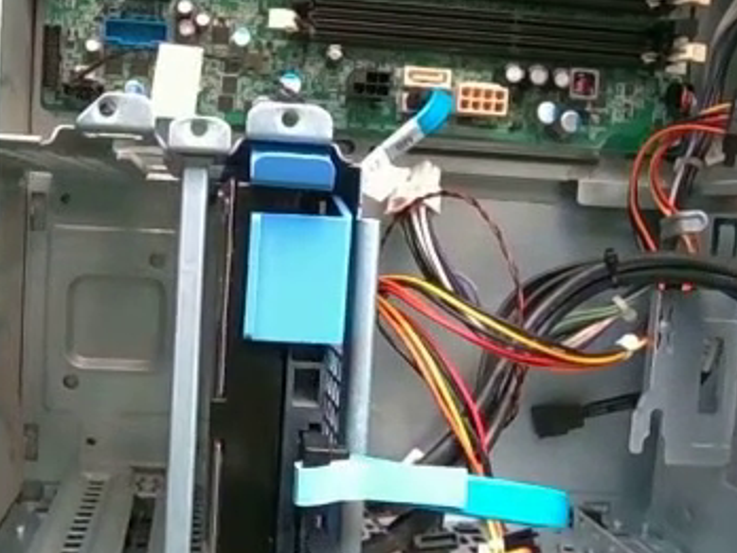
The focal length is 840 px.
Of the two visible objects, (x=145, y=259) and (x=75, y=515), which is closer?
(x=75, y=515)

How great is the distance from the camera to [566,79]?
1.032 ft

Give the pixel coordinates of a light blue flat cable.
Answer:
(439,492)

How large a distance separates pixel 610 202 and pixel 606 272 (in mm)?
53

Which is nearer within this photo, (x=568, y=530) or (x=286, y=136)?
(x=286, y=136)

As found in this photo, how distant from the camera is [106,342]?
0.31 metres

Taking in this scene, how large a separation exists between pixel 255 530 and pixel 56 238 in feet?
0.57

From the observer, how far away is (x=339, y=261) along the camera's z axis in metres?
0.17

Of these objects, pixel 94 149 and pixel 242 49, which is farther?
pixel 242 49

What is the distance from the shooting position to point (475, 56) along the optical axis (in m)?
0.31

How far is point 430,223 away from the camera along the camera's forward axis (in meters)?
0.31

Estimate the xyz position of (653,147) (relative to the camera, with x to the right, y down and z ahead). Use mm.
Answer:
(105, -48, 324)

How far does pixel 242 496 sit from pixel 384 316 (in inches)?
4.85

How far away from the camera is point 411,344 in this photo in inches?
10.73

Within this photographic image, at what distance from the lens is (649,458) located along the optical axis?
360 millimetres

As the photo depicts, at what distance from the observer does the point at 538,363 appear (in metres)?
0.27

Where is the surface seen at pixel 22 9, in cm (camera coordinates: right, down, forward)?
(-11.6, -9.0, 27.0)

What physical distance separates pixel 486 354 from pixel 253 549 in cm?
13.3
